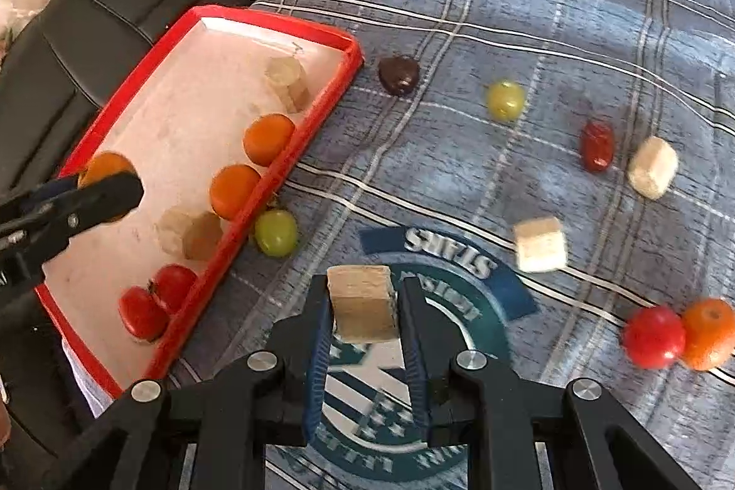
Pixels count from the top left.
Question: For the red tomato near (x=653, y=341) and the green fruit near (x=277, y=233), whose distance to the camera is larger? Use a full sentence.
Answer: Of the red tomato near (x=653, y=341) and the green fruit near (x=277, y=233), the one sitting further away is the green fruit.

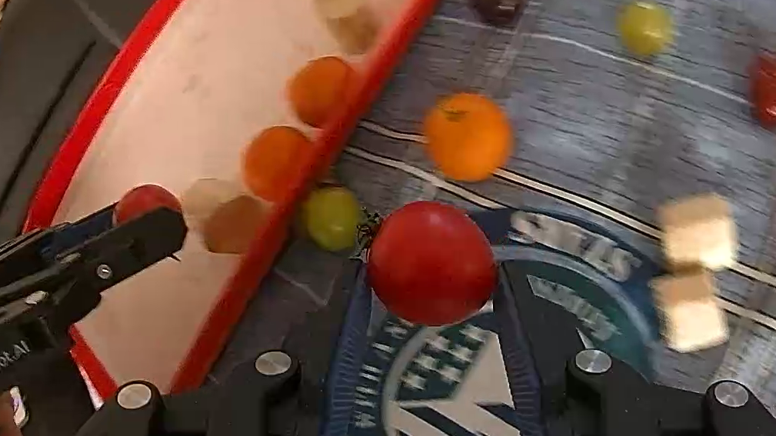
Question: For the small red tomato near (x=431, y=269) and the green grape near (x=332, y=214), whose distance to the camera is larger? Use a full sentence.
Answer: Of the small red tomato near (x=431, y=269) and the green grape near (x=332, y=214), the one sitting further away is the green grape.

